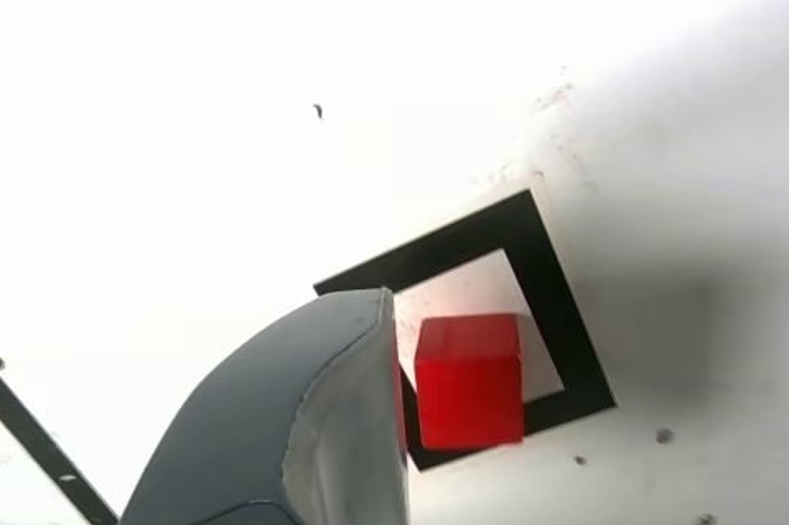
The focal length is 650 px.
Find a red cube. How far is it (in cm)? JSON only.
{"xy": [466, 359], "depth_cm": 24.2}
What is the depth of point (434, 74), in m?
0.231
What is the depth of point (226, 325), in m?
0.289
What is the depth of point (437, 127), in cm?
23.9
